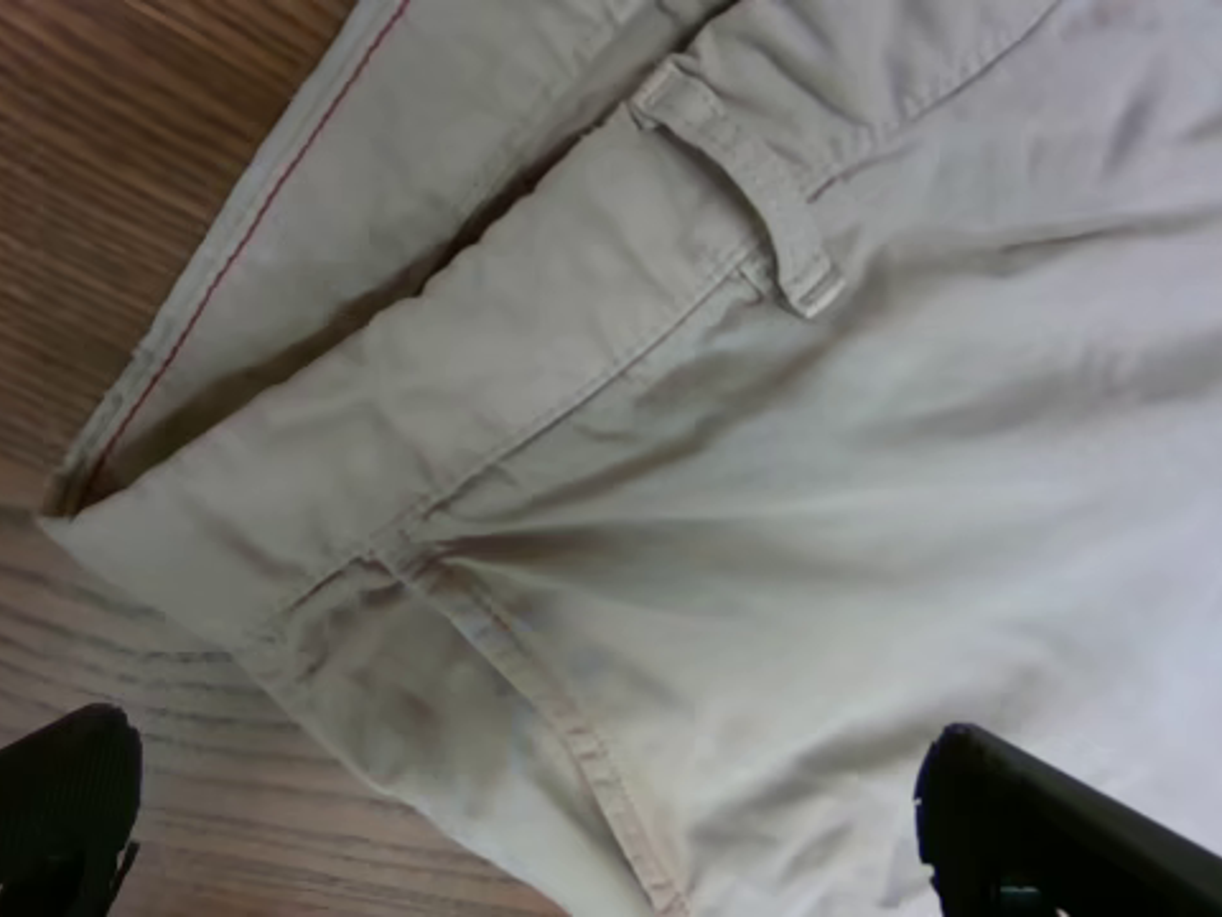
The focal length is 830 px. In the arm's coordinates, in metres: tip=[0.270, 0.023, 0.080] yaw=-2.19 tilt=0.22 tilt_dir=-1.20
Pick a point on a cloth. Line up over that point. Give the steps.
Cloth: pixel (823, 457)
Spot straight below the gripper: (482, 501)
Offset right in the picture ≈ 0.077 m
Offset up in the picture ≈ 0.009 m
Picture right, in the arm's axes = (cos(yaw), sin(yaw)) = (cos(-2.19), sin(-2.19)) = (-0.580, -0.814)
Picture up, in the arm's axes = (-sin(yaw), cos(yaw)) = (0.814, -0.580)
Move = offset right · picture right + offset up · picture up = 0.077 · (-0.580, -0.814) + 0.009 · (0.814, -0.580) = (-0.037, -0.068) m
Target = tip + move = (0.270, 0.023) + (-0.037, -0.068) = (0.233, -0.045) m
Distance to move = √((-0.037)² + (-0.068)²) = 0.077 m
Lined up before moving (within 0.02 m)? 0.077 ≥ 0.02, so no
